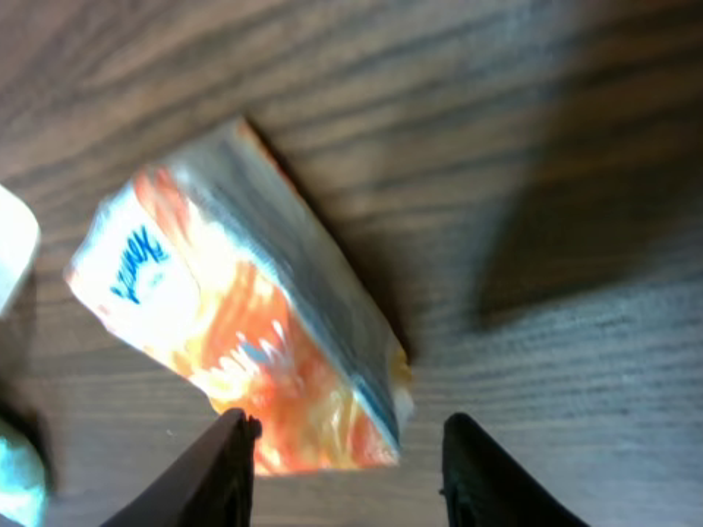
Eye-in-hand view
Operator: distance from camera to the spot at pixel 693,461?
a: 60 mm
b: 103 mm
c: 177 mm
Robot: b
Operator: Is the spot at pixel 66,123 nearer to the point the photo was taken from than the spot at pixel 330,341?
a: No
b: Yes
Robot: a
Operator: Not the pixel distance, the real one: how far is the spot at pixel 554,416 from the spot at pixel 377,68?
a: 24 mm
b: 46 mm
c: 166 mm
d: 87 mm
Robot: d
